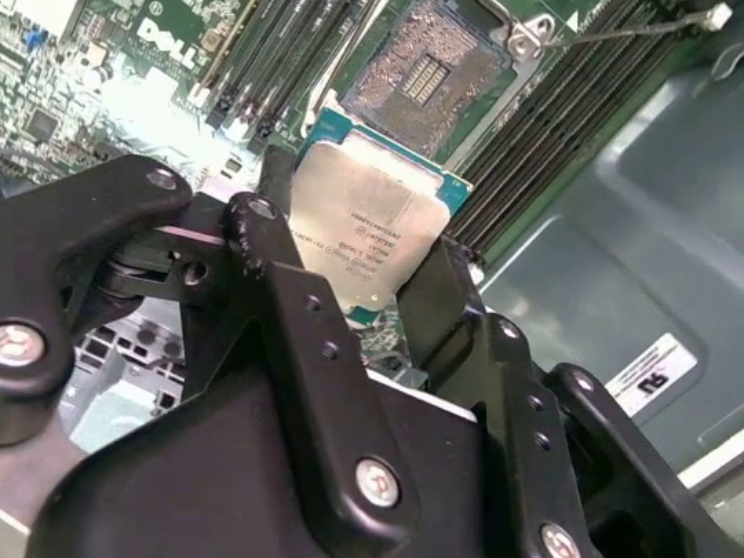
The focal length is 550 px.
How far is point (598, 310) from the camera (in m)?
0.215
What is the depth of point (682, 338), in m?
0.179
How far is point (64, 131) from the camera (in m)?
0.249
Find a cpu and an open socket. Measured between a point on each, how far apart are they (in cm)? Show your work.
Cpu: at (364, 222), depth: about 14.4 cm
Open socket: at (433, 59), depth: about 23.7 cm
Gap in the image plane: about 8.4 cm
Depth gap = 23.7 - 14.4 = 9.3 cm
Straight-line distance = sqrt(gap in the image plane^2 + depth gap^2) = sqrt(8.4^2 + 9.3^2) = 12.5 cm
